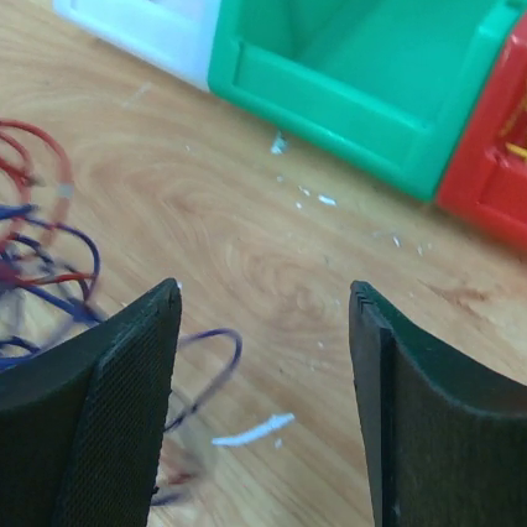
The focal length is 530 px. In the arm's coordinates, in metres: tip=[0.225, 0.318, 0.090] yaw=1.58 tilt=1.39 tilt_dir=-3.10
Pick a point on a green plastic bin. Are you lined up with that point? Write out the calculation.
Green plastic bin: pixel (370, 16)
Spot straight below the gripper: (303, 369)
Offset right in the image ≈ 0.042 m
Offset up in the image ≈ 0.193 m
Image right, in the arm's axes = (cos(yaw), sin(yaw)) = (cos(1.58), sin(1.58)) = (-0.009, 1.000)
Image up, in the arm's axes = (-sin(yaw), cos(yaw)) = (-1.000, -0.009)
Move = offset right * image right + offset up * image up = 0.042 * (-0.009, 1.000) + 0.193 * (-1.000, -0.009) = (-0.193, 0.040) m
Target = tip + move = (0.225, 0.318) + (-0.193, 0.040) = (0.032, 0.358) m
Length of the move = sqrt((-0.193)^2 + 0.040^2) = 0.197 m
Lined up (within 0.02 m)? 0.197 >= 0.02, so no
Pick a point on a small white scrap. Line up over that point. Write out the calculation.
Small white scrap: pixel (278, 421)
Spot straight below the gripper: (303, 369)
Offset right in the image ≈ -0.009 m
Offset up in the image ≈ -0.019 m
Image right, in the arm's axes = (cos(yaw), sin(yaw)) = (cos(1.58), sin(1.58)) = (-0.009, 1.000)
Image up, in the arm's axes = (-sin(yaw), cos(yaw)) = (-1.000, -0.009)
Move = offset right * image right + offset up * image up = -0.009 * (-0.009, 1.000) + (-0.019) * (-1.000, -0.009) = (0.019, -0.009) m
Target = tip + move = (0.225, 0.318) + (0.019, -0.009) = (0.244, 0.309) m
Length of the move = sqrt(0.019^2 + (-0.009)^2) = 0.021 m
Lined up before moving (within 0.02 m)? 0.021 >= 0.02, so no
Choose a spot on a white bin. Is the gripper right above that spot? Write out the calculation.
White bin: pixel (126, 0)
Spot straight below the gripper: (303, 369)
Offset right in the image ≈ -0.082 m
Offset up in the image ≈ 0.180 m
Image right, in the arm's axes = (cos(yaw), sin(yaw)) = (cos(1.58), sin(1.58)) = (-0.009, 1.000)
Image up, in the arm's axes = (-sin(yaw), cos(yaw)) = (-1.000, -0.009)
Move = offset right * image right + offset up * image up = -0.082 * (-0.009, 1.000) + 0.180 * (-1.000, -0.009) = (-0.179, -0.084) m
Target = tip + move = (0.225, 0.318) + (-0.179, -0.084) = (0.046, 0.234) m
Length of the move = sqrt((-0.179)^2 + (-0.084)^2) = 0.198 m
Lined up (within 0.02 m)? 0.198 >= 0.02, so no
